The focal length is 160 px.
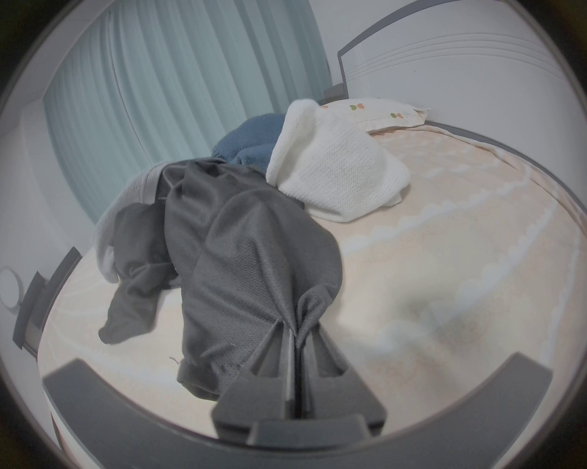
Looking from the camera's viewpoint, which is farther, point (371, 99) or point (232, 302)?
point (371, 99)

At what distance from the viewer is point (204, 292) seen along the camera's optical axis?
9.3 centimetres

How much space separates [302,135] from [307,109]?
0.080 ft

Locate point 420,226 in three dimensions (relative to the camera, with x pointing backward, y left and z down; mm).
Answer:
(-115, -112, -8)

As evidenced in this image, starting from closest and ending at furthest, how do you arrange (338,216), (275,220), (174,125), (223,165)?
1. (275,220)
2. (338,216)
3. (223,165)
4. (174,125)

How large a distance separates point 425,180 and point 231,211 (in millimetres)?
229

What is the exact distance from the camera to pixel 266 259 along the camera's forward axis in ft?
0.289

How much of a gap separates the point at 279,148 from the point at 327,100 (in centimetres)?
124.3

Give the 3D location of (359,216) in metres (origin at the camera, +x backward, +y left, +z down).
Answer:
(-0.144, -0.064, -0.017)

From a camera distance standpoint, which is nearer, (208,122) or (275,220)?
(275,220)

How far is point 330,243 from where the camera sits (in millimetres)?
118

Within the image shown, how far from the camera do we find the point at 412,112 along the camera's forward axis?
1.125 feet

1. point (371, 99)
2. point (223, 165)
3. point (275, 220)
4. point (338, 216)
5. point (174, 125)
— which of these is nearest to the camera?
point (275, 220)

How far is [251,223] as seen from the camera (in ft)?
0.326

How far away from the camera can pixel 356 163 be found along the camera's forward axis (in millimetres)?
126

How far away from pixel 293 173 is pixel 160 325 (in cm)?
19.2

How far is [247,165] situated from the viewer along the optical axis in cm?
19.3

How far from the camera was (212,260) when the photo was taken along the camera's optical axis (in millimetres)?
97

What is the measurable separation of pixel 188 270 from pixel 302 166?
0.133 meters

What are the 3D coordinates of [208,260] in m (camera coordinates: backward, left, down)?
(-0.099, 0.057, 0.017)

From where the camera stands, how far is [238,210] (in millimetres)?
107

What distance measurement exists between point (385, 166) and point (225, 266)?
0.537 feet

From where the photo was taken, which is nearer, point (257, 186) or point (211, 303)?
point (211, 303)
